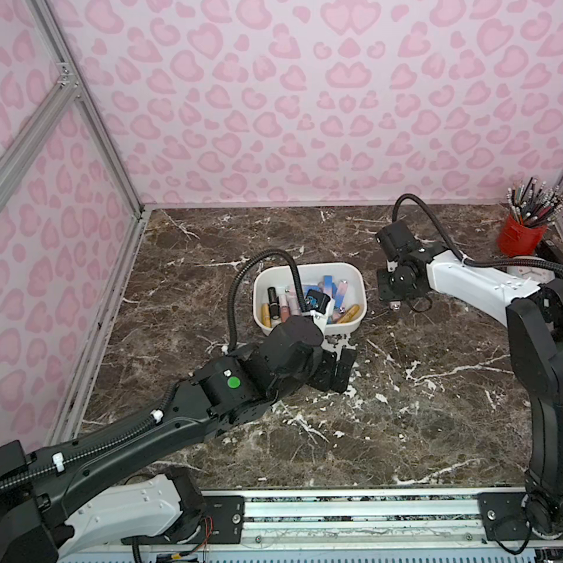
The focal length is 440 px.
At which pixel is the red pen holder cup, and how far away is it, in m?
(515, 239), 1.055 m
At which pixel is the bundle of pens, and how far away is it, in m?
(532, 204), 1.047 m
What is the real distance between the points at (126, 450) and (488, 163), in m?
1.07
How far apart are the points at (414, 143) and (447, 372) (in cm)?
57.0
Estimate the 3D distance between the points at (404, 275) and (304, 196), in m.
0.58
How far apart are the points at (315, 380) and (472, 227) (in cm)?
70.7
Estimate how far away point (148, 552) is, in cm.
72.8
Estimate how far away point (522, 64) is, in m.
0.97
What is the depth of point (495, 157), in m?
1.17
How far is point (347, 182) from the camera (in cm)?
122.5
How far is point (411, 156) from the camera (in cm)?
115.9
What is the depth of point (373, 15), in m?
0.90
